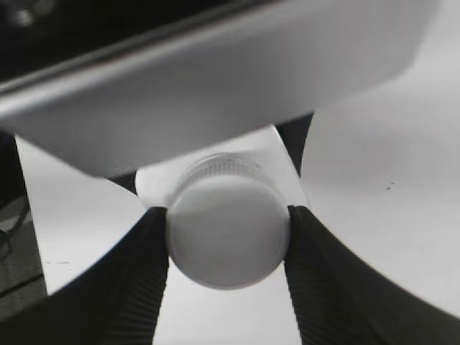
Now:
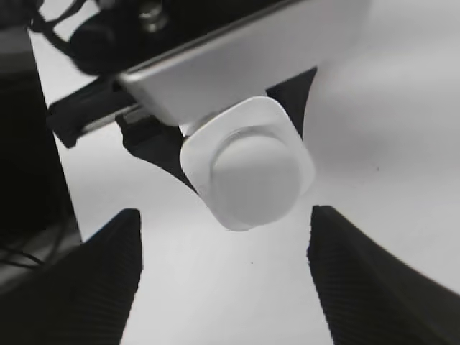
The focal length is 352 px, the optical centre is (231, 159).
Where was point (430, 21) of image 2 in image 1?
out of view
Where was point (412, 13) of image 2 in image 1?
out of view
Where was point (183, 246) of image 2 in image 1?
hidden
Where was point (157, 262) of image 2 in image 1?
hidden
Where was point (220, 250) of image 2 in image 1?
hidden
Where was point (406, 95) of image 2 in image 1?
[436, 89]
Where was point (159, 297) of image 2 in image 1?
hidden
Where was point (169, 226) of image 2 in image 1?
hidden
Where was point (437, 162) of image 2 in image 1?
out of view
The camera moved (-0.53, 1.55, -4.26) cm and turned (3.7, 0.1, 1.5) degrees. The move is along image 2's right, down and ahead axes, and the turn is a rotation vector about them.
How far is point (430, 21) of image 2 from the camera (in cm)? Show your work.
In image 1: out of view, so can't triangulate
Depth by eye ≈ 25.4 cm
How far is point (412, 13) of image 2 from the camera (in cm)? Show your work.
In image 1: out of view, so can't triangulate
Depth by eye ≈ 25.2 cm
